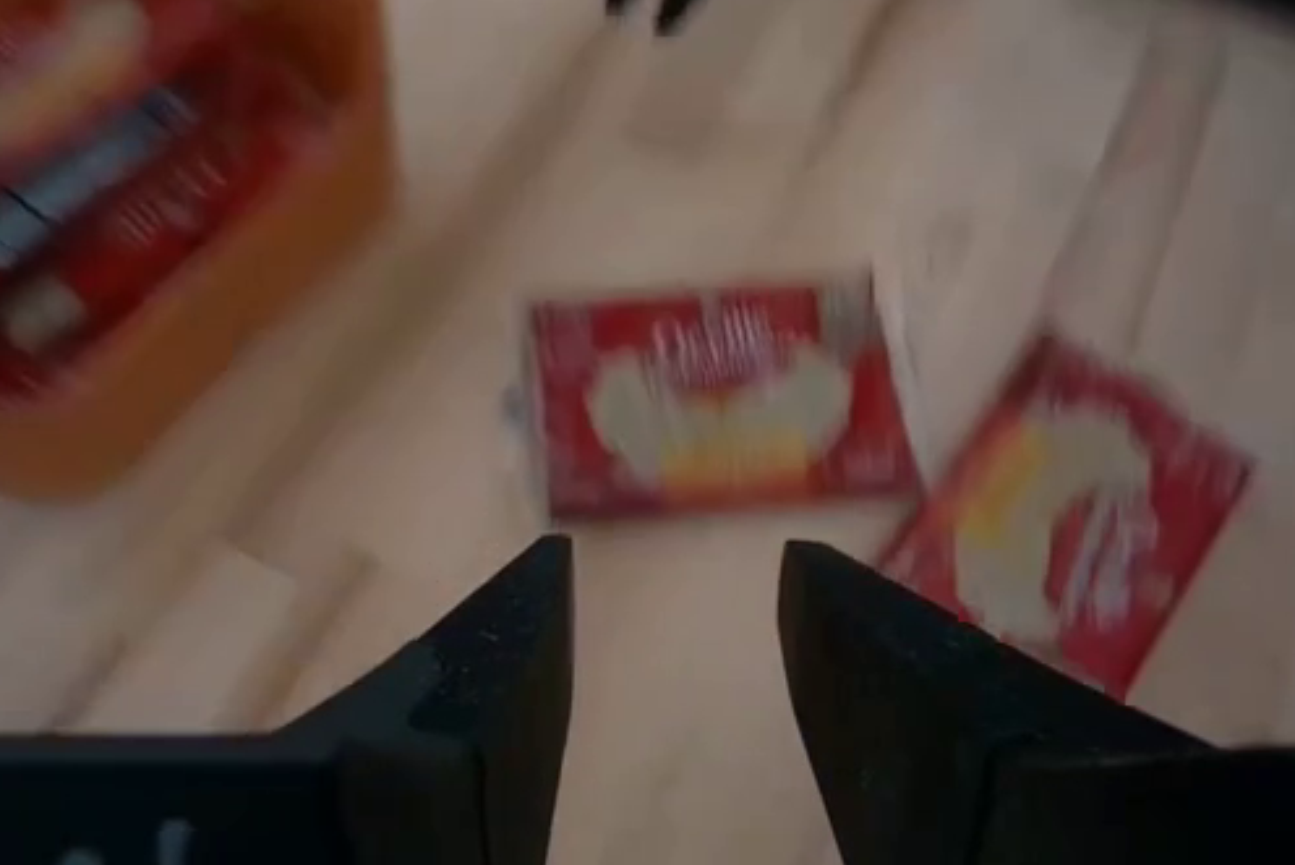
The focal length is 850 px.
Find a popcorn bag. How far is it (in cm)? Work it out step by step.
Location: (1063, 529)
Edge pixels: (965, 449), (1190, 582)
Apparent size = sqrt((1190 - 965)^2 + (582 - 449)^2) = 261 px
Real size: about 10.5 cm
Distance from the camera = focal length * real size / apparent size = 850 * 10.5 / 261 = 34.2 cm
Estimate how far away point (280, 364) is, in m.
0.38
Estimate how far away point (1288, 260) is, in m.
0.43
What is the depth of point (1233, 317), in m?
0.41
